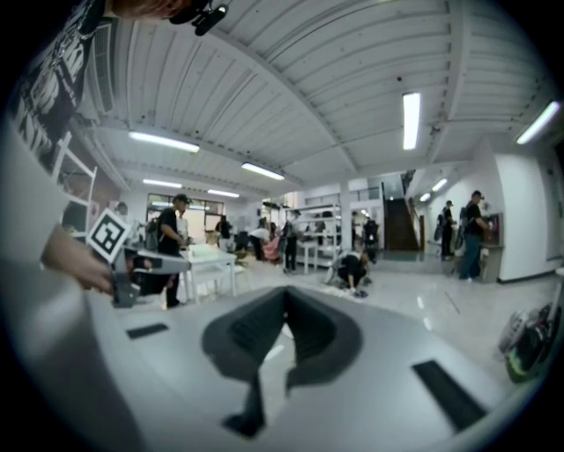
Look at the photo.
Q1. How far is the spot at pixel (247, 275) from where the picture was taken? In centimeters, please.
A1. 305.0

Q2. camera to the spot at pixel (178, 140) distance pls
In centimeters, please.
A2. 159.7

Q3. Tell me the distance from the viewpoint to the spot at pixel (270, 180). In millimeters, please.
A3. 4665

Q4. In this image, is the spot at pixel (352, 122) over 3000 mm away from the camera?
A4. Nope

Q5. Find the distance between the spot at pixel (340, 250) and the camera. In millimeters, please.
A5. 3625

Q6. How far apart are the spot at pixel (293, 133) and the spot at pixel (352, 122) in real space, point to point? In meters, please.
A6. 1.083

